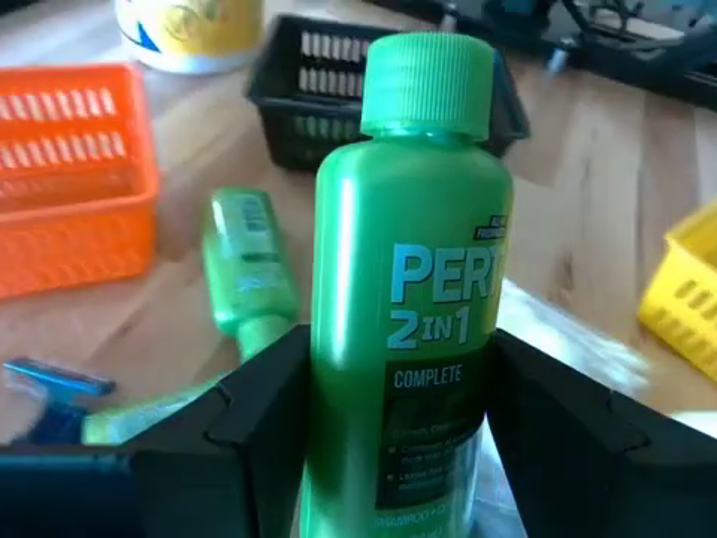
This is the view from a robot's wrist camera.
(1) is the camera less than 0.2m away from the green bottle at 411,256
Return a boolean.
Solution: True
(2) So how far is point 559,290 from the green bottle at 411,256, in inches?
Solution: ~8.5in.
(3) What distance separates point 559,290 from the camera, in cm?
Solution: ~26.7cm.
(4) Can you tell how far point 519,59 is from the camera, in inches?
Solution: ~18.4in.
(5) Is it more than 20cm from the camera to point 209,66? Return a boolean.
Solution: True
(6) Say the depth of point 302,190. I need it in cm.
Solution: ~29.4cm.
